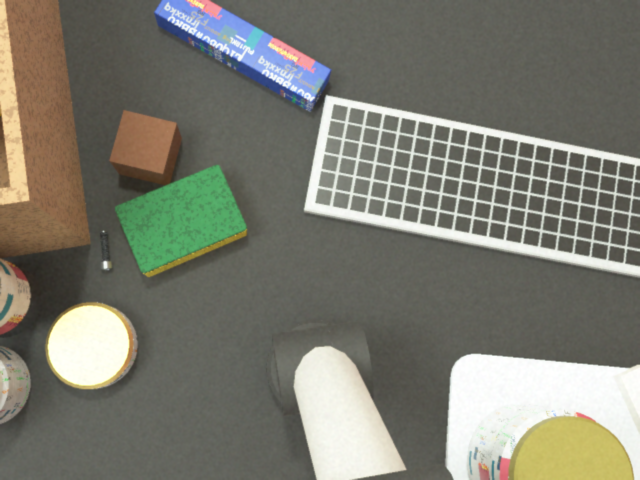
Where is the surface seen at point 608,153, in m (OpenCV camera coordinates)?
(0.319, -0.096, 0.856)

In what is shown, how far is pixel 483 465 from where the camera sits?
532 millimetres

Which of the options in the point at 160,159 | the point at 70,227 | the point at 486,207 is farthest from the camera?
the point at 486,207

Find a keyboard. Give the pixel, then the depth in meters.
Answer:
[476,186], 0.838 meters

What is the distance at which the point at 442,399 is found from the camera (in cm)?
81.3

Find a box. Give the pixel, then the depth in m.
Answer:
(245, 49), 0.821 m

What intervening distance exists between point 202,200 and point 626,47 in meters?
0.518

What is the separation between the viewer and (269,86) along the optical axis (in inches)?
33.22

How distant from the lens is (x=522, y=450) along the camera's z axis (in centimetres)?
48.0

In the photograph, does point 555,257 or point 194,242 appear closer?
point 194,242

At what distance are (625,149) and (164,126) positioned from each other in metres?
0.510

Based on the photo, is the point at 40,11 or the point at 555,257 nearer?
the point at 40,11

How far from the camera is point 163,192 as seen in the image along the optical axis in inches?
30.93

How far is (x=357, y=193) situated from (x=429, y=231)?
87 mm

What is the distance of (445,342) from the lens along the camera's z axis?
823mm

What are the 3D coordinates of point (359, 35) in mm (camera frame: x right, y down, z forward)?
(44, -230, 870)

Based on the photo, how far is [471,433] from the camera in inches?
22.95

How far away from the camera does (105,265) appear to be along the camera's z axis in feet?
2.609

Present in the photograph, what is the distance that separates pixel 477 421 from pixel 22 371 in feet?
1.464
